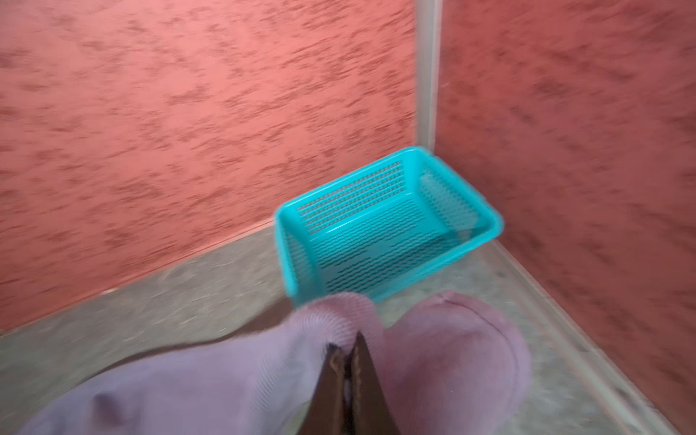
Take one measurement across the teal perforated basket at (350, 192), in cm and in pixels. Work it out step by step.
Real size ~ 35.7 cm
Edge pixels: (282, 275), (473, 188)
Size in pixels = sqrt((473 - 282)**2 + (275 - 188)**2) = 210 px
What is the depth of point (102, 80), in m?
0.376
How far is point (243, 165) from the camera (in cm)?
54.1
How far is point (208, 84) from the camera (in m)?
0.424
